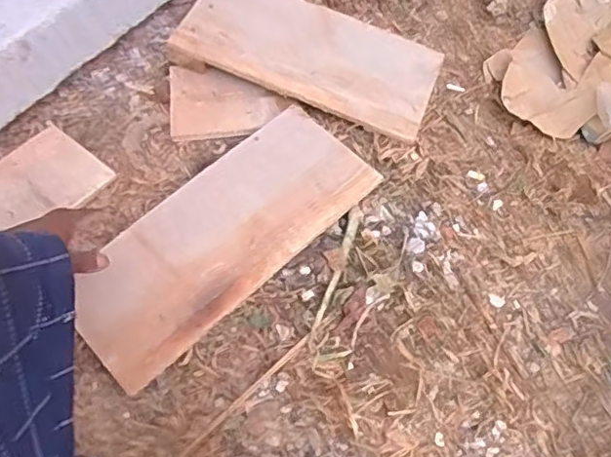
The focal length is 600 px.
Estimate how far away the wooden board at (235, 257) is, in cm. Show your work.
Edge pixels: (89, 347), (334, 136)
True span ≈ 40.7 cm
Span in the image = √((334 - 89)² + (347 - 136)²) = 323 px
Distance from the camera = focal length · true span / span in the image = 600 · 40.7 / 323 = 75.6 cm
